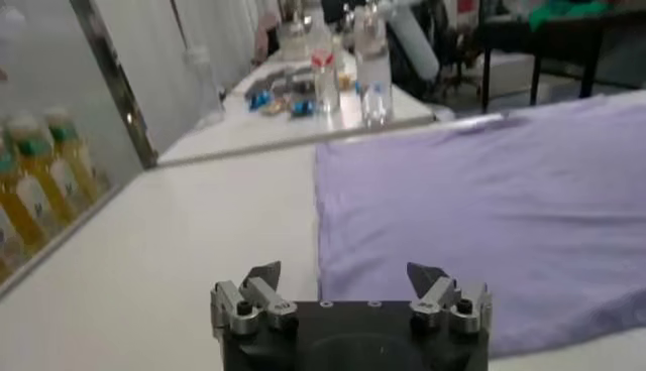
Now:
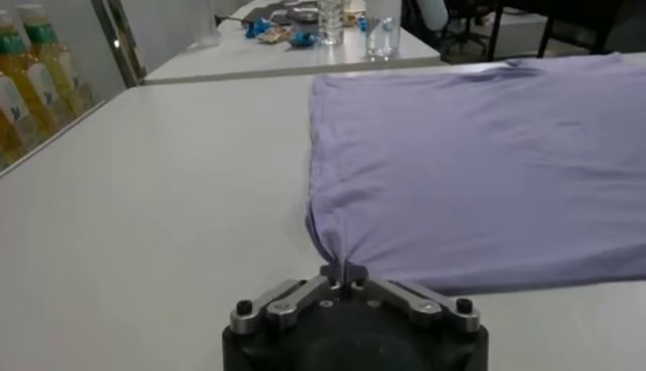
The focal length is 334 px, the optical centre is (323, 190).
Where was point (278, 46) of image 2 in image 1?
[279, 117]
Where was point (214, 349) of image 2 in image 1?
out of view
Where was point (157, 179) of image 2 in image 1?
[170, 267]
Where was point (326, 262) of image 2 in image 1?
hidden
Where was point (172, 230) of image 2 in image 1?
[185, 323]
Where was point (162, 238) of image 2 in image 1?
[175, 333]
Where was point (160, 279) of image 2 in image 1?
out of view
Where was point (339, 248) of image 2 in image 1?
hidden
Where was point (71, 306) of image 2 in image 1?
out of view
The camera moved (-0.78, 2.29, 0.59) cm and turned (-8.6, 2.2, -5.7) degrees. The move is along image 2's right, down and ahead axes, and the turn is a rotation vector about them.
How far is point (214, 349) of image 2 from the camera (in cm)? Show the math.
Same point in image 1: out of view, so can't triangulate
Depth ~ 19.2 cm
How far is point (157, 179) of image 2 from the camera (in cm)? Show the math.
Same point in image 1: (170, 267)
Lens distortion: small
Without the rotation = (170, 267) rotated by (8.6, -2.2, 5.7) degrees = (153, 201)
Disparity in y = 201 - 179 = 22 px
Pixels from centre = 201 - 190 = 11 px
Depth = (focal length * move down - pixels from centre * move ahead) / disparity = (334 * 2.29 - 11 * 0.59) / 22 = (764.86 - 6.49) / 22 = 758.37 / 22 = 34.5 cm
